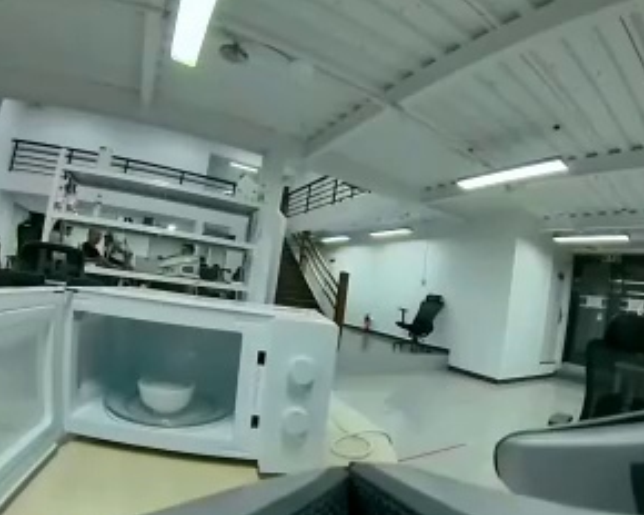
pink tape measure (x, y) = No pink tape measure visible
distance point (638, 145) to the bowl located at (165, 391) (feet) = 13.9
depth reading for point (225, 467) (feet) = 1.5
